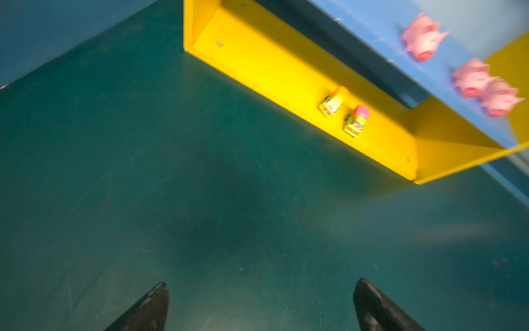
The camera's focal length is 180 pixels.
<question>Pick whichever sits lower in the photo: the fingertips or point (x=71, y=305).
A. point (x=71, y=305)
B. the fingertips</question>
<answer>A</answer>
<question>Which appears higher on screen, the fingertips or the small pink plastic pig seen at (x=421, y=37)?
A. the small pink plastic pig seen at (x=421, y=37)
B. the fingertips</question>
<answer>A</answer>
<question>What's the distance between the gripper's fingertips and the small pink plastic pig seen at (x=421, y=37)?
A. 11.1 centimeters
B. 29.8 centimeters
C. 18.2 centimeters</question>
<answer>B</answer>
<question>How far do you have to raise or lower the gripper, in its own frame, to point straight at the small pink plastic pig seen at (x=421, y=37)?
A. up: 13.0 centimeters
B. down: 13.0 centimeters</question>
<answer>A</answer>
